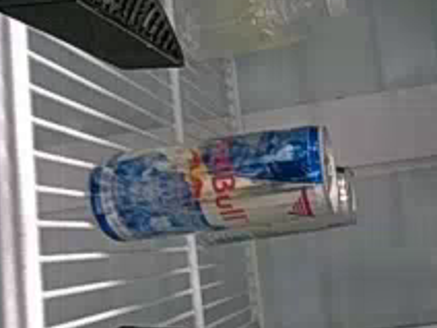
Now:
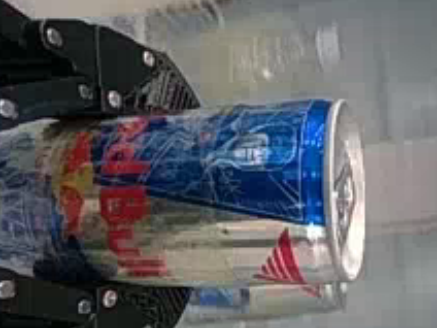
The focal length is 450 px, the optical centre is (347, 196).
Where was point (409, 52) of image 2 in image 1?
[400, 9]
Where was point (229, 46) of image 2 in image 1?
out of view
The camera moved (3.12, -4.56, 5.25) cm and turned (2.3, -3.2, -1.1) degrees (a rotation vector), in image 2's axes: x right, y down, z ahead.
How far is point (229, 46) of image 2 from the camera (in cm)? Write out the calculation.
In image 1: out of view, so can't triangulate
Depth by eye ≈ 35.3 cm
